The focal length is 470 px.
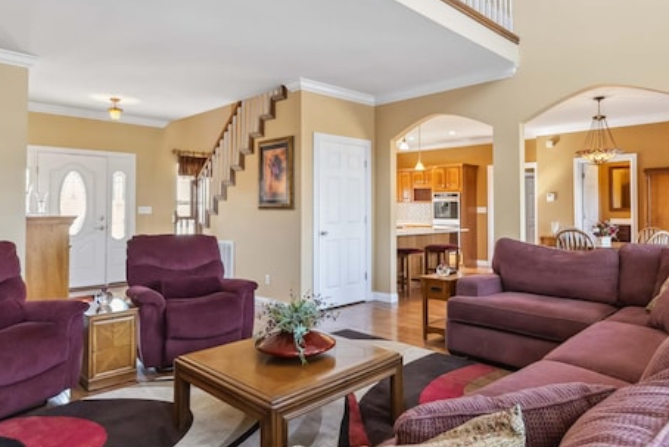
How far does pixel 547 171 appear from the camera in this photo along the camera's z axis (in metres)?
8.47

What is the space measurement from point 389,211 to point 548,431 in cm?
515

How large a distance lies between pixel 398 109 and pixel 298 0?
9.06 feet

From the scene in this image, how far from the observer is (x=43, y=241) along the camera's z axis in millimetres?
5256

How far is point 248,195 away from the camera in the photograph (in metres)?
6.18

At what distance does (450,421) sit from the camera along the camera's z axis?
0.94 meters

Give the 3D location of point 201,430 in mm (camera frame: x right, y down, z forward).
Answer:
(-694, 1084, 2468)

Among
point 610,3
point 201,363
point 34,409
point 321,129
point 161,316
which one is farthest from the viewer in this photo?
point 321,129

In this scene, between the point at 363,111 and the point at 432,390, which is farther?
the point at 363,111

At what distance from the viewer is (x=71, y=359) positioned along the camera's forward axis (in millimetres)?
2869

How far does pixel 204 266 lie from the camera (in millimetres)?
4093

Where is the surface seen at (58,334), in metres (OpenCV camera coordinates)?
(-1.59, 0.64, 2.78)

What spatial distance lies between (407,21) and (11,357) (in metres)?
3.42

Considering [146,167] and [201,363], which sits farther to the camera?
[146,167]

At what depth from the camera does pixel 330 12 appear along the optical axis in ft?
11.6

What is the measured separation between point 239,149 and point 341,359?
14.5 feet

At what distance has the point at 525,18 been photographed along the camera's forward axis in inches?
189

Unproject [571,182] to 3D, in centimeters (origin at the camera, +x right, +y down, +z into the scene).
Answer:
(420, -73, 812)

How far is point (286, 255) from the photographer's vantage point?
554 centimetres

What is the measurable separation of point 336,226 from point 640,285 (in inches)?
129

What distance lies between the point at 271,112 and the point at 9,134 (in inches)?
103

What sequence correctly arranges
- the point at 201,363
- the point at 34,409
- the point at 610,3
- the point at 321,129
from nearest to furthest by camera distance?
1. the point at 201,363
2. the point at 34,409
3. the point at 610,3
4. the point at 321,129

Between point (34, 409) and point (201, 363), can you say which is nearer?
point (201, 363)
